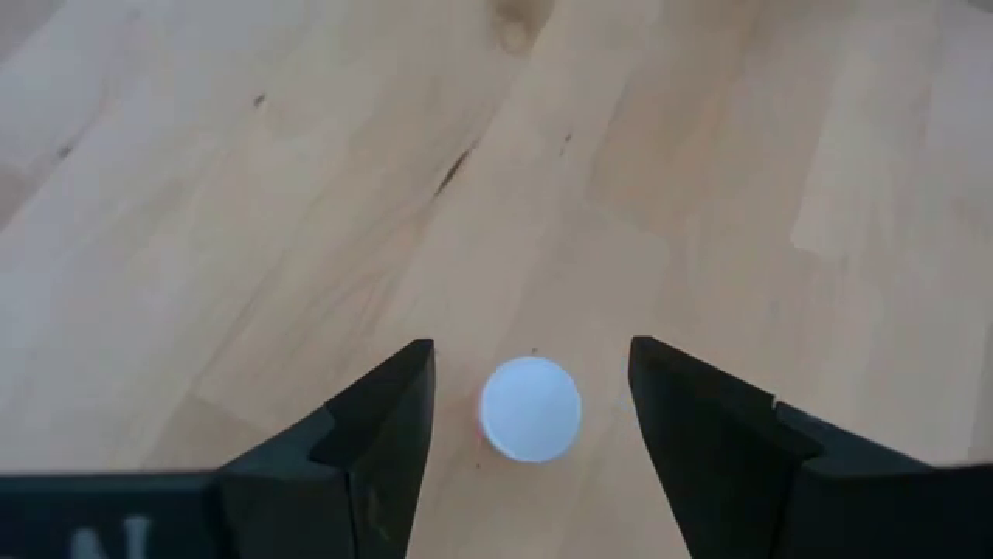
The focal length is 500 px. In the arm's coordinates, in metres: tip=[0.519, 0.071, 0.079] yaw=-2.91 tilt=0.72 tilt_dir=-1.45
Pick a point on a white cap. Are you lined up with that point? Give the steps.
White cap: at (531, 407)
Spot straight below the gripper: (530, 379)
Error right in the picture ~ 0.000 m
Error up in the picture ~ -0.007 m
Picture right, in the arm's axes = (cos(yaw), sin(yaw)) = (cos(-2.91), sin(-2.91)) = (-0.973, -0.230)
Picture up, in the arm's axes = (-sin(yaw), cos(yaw)) = (0.230, -0.973)
Move = error right * picture right + error up * picture up = 0.000 * (-0.973, -0.230) + (-0.007) * (0.230, -0.973) = (-0.002, 0.007) m
New position = tip + move = (0.519, 0.071) + (-0.002, 0.007) = (0.517, 0.078) m
Distance to move = sqrt((-0.002)**2 + 0.007**2) = 0.007 m
Lined up (within 0.02 m)? 0.007 < 0.02, so yes
